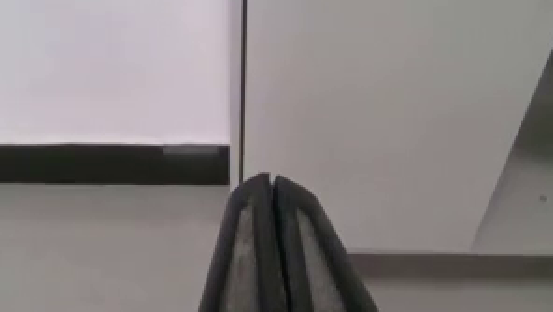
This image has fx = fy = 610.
What distance is pixel 365,40 from the camera at? (Unit: metres) Digits only.
0.527

How far is pixel 71,86 from pixel 458,167? (Unit: metres) Digits only.
0.530

1 m — is pixel 542,204 closer than that to the camera? Yes or no?
Yes

What's the depth of pixel 71,86 in this frame? (Unit: metres) Digits only.
0.845

Which one is more in the foreground, pixel 479,247 or pixel 0,99?
pixel 479,247

